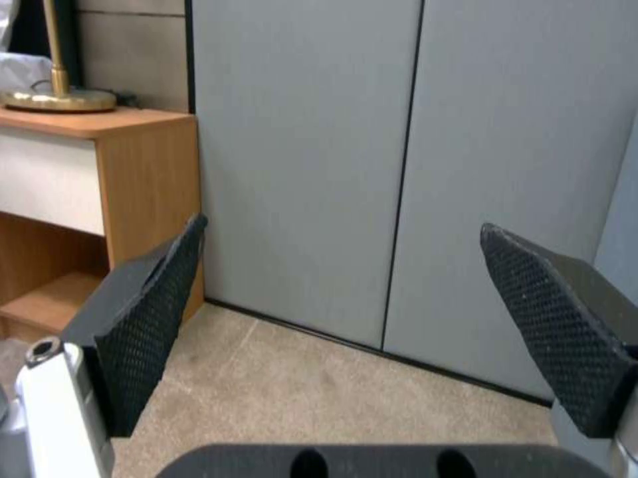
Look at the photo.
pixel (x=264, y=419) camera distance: 67.8 centimetres
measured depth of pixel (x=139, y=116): 75.8 centimetres
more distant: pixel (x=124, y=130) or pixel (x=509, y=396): pixel (x=509, y=396)
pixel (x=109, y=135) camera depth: 60.0 centimetres
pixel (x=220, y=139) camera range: 84.8 centimetres
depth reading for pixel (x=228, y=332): 89.4 centimetres
